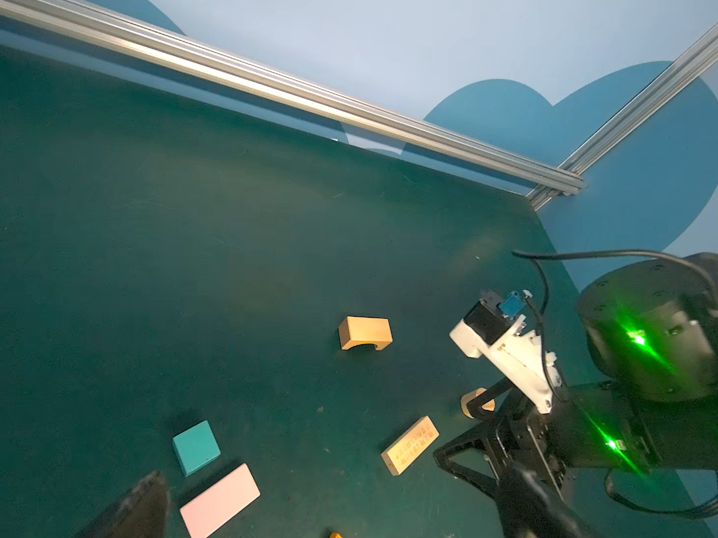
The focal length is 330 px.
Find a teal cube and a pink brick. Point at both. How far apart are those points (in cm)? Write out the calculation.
Teal cube: at (196, 444), depth: about 27.8 cm
Pink brick: at (222, 501), depth: about 28.0 cm
Offset in the image plane: about 5.1 cm
Depth offset = 28.0 - 27.8 = 0.2 cm
Total distance = sqrt(offset in the image plane^2 + depth offset^2) = sqrt(5.1^2 + 0.2^2) = 5.1 cm
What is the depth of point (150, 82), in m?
0.475
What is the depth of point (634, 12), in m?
0.533
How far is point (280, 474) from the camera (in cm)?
31.9
